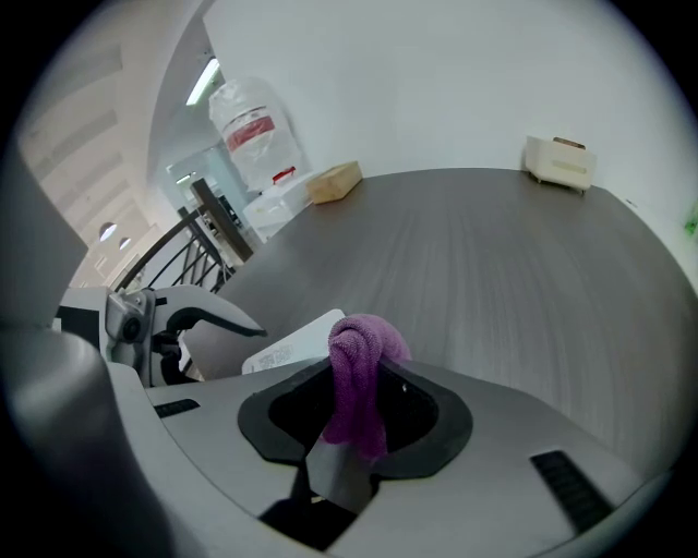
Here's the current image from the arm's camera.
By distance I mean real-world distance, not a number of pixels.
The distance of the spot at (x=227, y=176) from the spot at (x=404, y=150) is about 4479 millimeters.
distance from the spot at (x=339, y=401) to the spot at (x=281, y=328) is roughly 140 millimeters
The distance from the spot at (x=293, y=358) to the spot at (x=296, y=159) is 737 millimeters.
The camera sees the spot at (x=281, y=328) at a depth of 200 millimeters.
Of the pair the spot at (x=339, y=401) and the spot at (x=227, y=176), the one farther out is the spot at (x=227, y=176).
